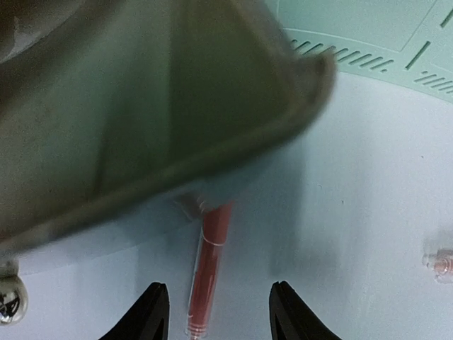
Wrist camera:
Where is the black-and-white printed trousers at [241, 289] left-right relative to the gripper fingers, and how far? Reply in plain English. I'd need a view that shows the black-and-white printed trousers, and this one doesn't.
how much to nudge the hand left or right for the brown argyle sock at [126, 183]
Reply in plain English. I don't see the brown argyle sock anywhere in the frame.
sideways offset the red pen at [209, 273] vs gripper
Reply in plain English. Relative to the jaws, the side-to-side position of the red pen at [209, 273] is 5mm left.
